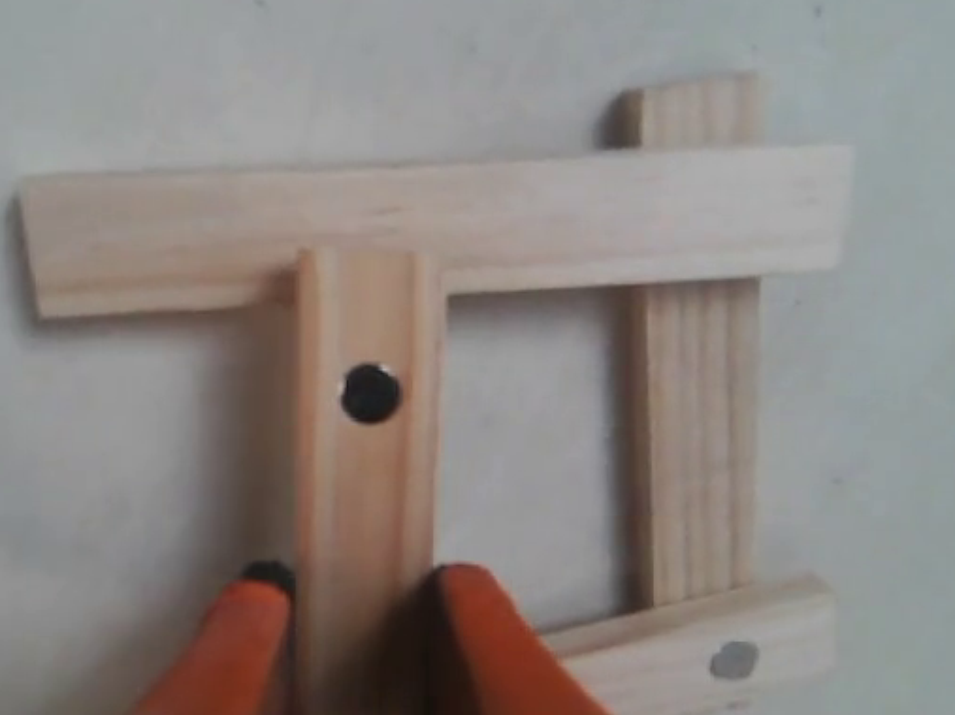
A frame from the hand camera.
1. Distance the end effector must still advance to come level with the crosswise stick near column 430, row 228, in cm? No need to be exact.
2 centimetres
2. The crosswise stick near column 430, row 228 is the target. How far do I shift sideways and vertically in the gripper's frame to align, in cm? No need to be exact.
1 centimetre to the right; 5 centimetres up
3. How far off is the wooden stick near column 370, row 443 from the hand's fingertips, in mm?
28 millimetres
